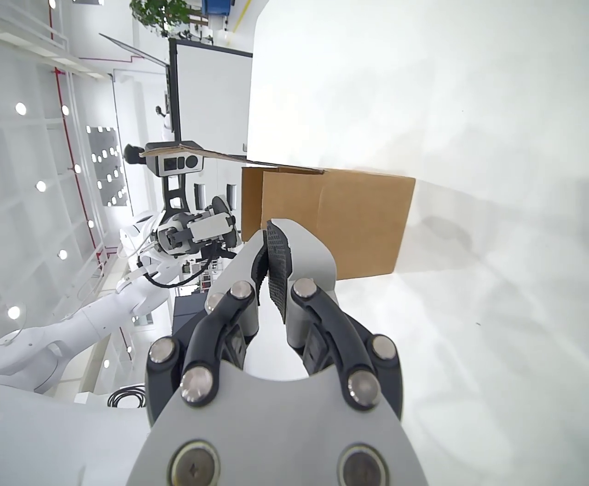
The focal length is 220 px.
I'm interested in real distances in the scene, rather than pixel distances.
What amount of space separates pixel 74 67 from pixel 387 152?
6.818 meters

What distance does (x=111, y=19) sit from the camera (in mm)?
4067

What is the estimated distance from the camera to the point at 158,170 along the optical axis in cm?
27.0

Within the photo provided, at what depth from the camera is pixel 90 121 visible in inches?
191.45

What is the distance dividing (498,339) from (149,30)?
655.1 cm

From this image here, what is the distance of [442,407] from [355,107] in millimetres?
259

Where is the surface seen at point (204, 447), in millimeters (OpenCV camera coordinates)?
(-18, 47, 45)

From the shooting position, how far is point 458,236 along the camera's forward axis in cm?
13.1

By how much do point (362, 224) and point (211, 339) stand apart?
12.2cm

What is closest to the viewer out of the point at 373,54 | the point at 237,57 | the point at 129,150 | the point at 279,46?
the point at 373,54

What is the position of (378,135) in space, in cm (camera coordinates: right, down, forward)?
(8.1, -8.5, 18.8)

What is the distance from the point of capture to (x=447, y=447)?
0.135m

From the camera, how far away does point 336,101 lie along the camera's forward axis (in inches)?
9.42

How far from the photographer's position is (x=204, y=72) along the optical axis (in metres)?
0.733

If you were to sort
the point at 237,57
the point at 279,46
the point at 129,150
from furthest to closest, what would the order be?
the point at 129,150 → the point at 237,57 → the point at 279,46

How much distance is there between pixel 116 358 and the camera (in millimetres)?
4891

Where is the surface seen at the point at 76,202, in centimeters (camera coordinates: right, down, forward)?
(-486.5, -70.4, 491.4)

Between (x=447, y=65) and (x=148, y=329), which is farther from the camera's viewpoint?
(x=148, y=329)

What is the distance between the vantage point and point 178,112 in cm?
77.5

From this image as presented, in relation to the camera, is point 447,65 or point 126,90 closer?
point 447,65

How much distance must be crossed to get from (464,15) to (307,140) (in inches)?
8.27

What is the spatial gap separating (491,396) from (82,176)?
23.201ft

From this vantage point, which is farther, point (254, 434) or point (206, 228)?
point (206, 228)
